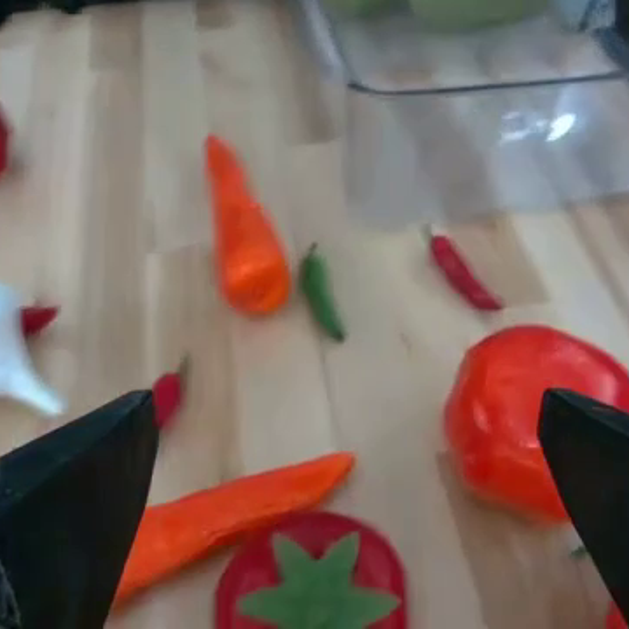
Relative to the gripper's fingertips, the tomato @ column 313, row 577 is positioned 0.5 centimeters to the left, 8.0 centimeters down and 4.1 centimeters forward.
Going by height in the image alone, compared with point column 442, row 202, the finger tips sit lower.
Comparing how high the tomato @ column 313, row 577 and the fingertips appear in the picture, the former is lower.
